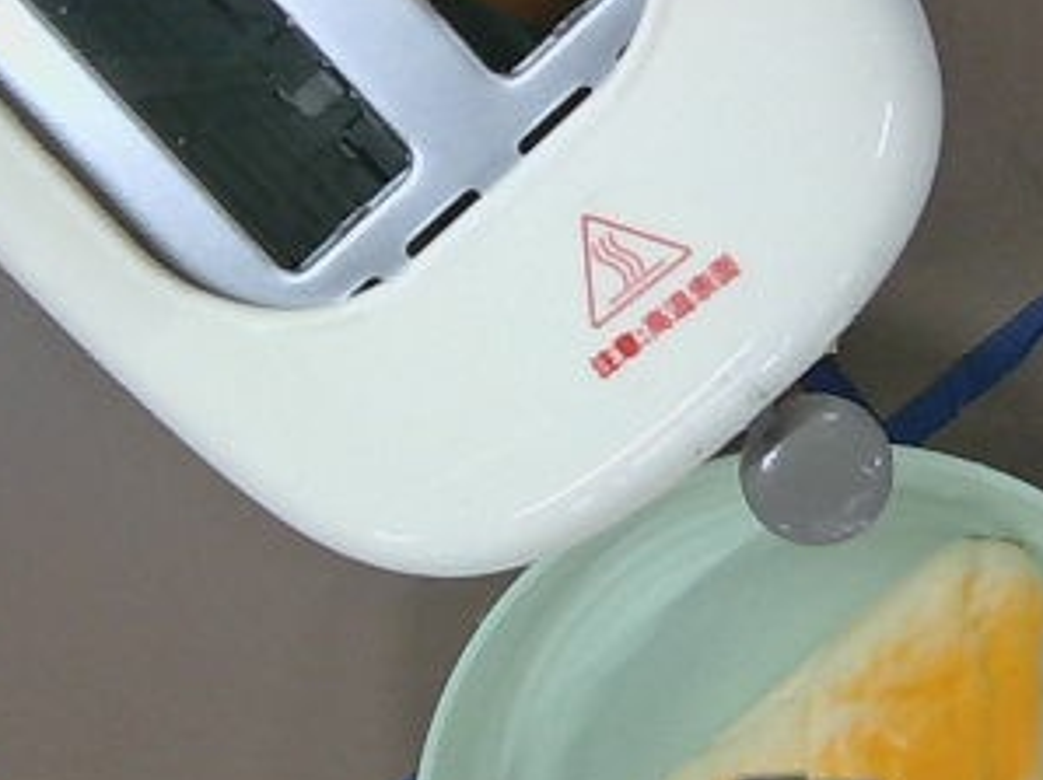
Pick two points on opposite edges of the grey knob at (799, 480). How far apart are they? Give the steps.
Actual size: about 2.4 cm
Edge pixels: (751, 513), (879, 428)
Size in the image = sqrt((879 - 751)^2 + (513 - 428)^2) = 154 px
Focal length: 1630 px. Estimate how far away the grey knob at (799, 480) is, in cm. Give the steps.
Distance from the camera = focal length * actual size / size in the image = 1630 * 2.4 / 154 = 25.4 cm
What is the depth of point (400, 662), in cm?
40.2
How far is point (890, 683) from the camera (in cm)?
35.7
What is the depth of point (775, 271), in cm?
22.6
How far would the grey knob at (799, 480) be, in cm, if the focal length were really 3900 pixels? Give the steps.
Distance from the camera = focal length * actual size / size in the image = 3900 * 2.4 / 154 = 60.8 cm
